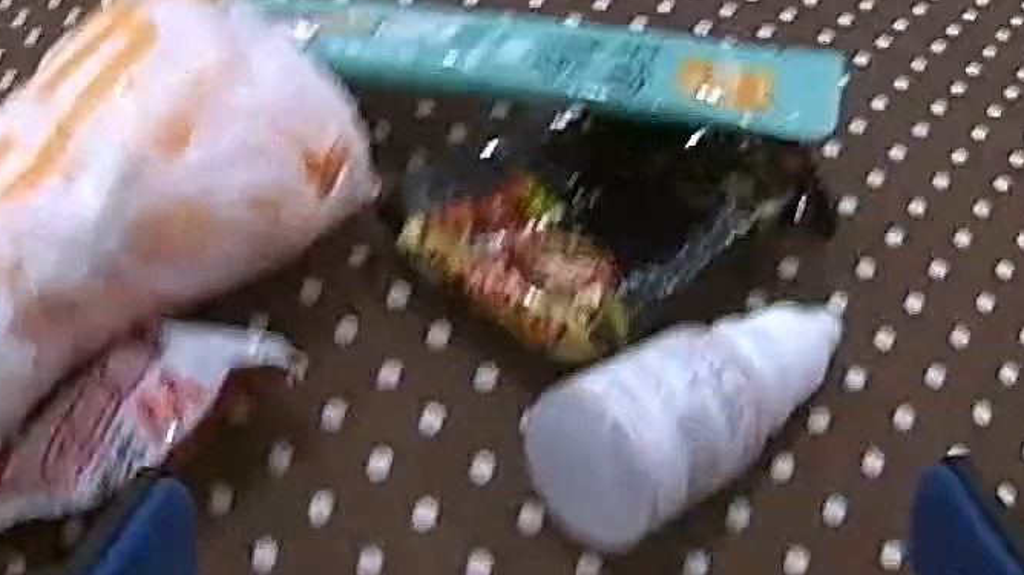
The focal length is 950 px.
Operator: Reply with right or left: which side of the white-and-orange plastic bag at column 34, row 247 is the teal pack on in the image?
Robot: Right.
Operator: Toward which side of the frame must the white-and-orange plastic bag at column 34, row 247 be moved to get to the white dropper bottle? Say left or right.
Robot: Right.
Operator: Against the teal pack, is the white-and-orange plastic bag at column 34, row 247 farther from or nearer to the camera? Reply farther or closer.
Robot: Closer.
